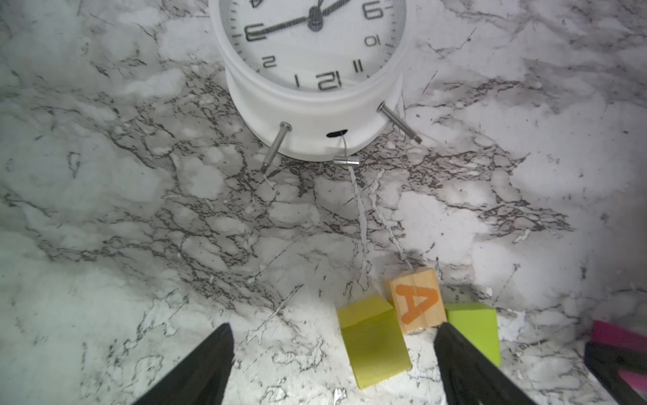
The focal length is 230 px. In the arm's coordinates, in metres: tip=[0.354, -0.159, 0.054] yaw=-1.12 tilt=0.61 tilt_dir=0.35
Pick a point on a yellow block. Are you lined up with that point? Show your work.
Yellow block: pixel (374, 347)
Going straight down, the gripper lands at: (324, 305)
Offset right in the picture ≈ 0.024 m
Offset up in the picture ≈ -0.012 m
Picture right, in the arm's axes = (cos(yaw), sin(yaw)) = (cos(-1.12), sin(-1.12)) = (0.436, -0.900)
Picture up, in the arm's axes = (-sin(yaw), cos(yaw)) = (0.900, 0.436)
Move = offset right × picture right + offset up × picture up = 0.024 × (0.436, -0.900) + (-0.012) × (0.900, 0.436) = (0.000, -0.027) m
Target = tip + move = (0.354, -0.159) + (0.000, -0.027) = (0.354, -0.186) m
Length of the move = √(0.000² + (-0.027)²) = 0.027 m
Lined up (within 0.02 m)? 0.027 ≥ 0.02, so no
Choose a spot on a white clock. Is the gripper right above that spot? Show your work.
White clock: pixel (315, 69)
Going straight down, the gripper lands at: (324, 305)
Offset right in the picture ≈ -0.008 m
Offset up in the picture ≈ 0.119 m
Picture right, in the arm's axes = (cos(yaw), sin(yaw)) = (cos(-1.12), sin(-1.12)) = (0.436, -0.900)
Picture up, in the arm's axes = (-sin(yaw), cos(yaw)) = (0.900, 0.436)
Move = offset right × picture right + offset up × picture up = -0.008 × (0.436, -0.900) + 0.119 × (0.900, 0.436) = (0.104, 0.059) m
Target = tip + move = (0.354, -0.159) + (0.104, 0.059) = (0.458, -0.100) m
Length of the move = √(0.104² + 0.059²) = 0.120 m
Lined up (within 0.02 m)? 0.120 ≥ 0.02, so no
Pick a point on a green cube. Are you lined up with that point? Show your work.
Green cube: pixel (480, 330)
Going straight down, the gripper lands at: (324, 305)
Offset right in the picture ≈ 0.090 m
Offset up in the picture ≈ -0.010 m
Picture right, in the arm's axes = (cos(yaw), sin(yaw)) = (cos(-1.12), sin(-1.12)) = (0.436, -0.900)
Picture up, in the arm's axes = (-sin(yaw), cos(yaw)) = (0.900, 0.436)
Move = offset right × picture right + offset up × picture up = 0.090 × (0.436, -0.900) + (-0.010) × (0.900, 0.436) = (0.030, -0.085) m
Target = tip + move = (0.354, -0.159) + (0.030, -0.085) = (0.384, -0.244) m
Length of the move = √(0.030² + (-0.085)²) = 0.090 m
Lined up (within 0.02 m)? 0.090 ≥ 0.02, so no
